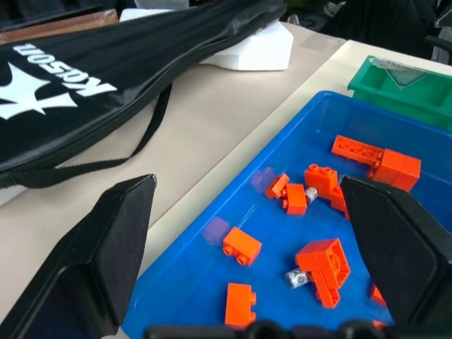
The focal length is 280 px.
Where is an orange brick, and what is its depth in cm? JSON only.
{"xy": [239, 245], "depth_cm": 23.5}
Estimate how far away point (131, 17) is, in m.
0.467
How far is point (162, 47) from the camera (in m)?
0.333
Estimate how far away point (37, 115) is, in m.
0.231
